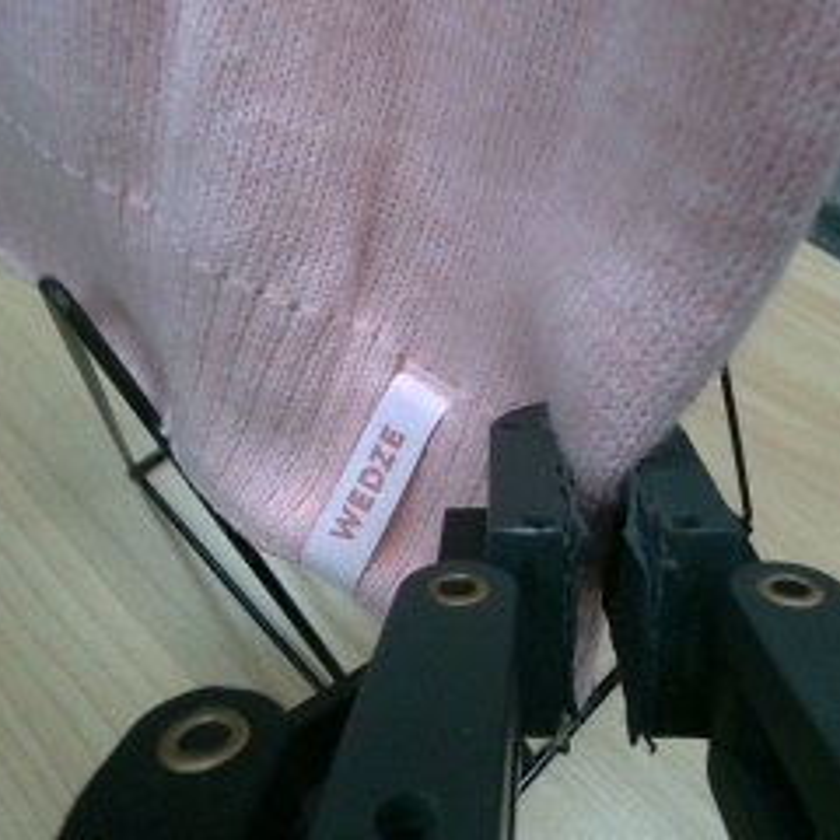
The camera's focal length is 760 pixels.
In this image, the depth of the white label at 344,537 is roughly 140 mm.
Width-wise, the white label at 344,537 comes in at 11 mm.
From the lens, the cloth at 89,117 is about 112 mm away.
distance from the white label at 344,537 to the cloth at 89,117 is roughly 79 mm
